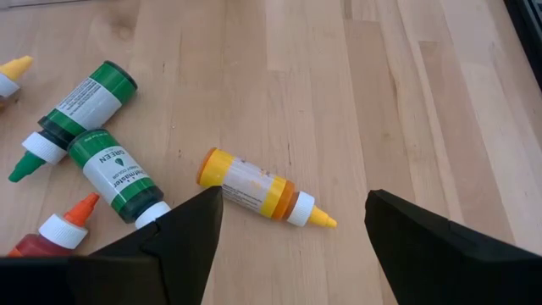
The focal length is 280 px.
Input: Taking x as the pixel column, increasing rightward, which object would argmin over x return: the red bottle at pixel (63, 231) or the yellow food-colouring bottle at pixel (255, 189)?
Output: The red bottle.
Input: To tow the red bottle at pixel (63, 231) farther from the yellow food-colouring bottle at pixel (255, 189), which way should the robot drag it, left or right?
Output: Left.
